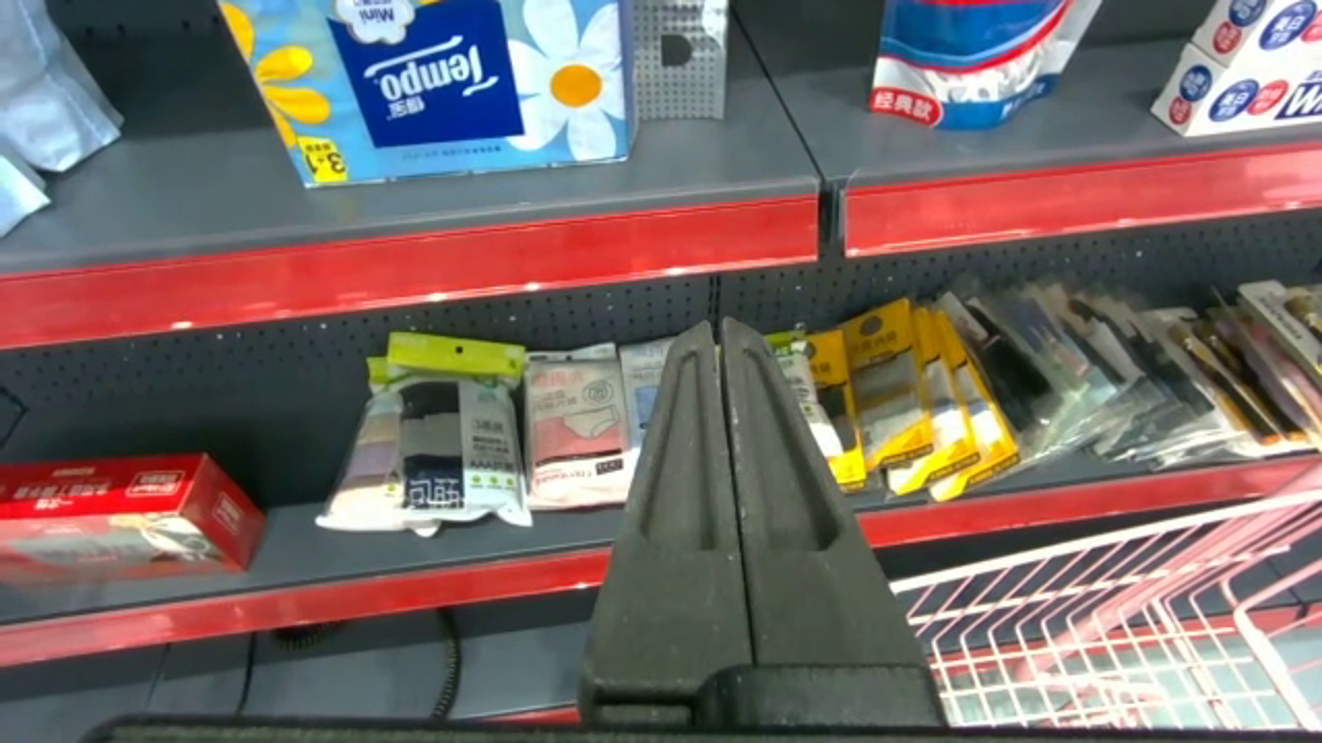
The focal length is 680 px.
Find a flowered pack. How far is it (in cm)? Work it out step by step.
Location: (416, 85)
Edge pixels: (261, 92), (631, 92)
Span in pixels = 631 − 261 = 370 px
Real span ≈ 20.5 cm
Distance = focal length × real span / span in pixels = 680 × 20.5 / 370 = 37.7 cm
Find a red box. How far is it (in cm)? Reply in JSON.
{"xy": [139, 517], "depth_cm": 61.0}
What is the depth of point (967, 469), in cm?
77.7
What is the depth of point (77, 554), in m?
0.631
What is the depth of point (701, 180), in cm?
41.5
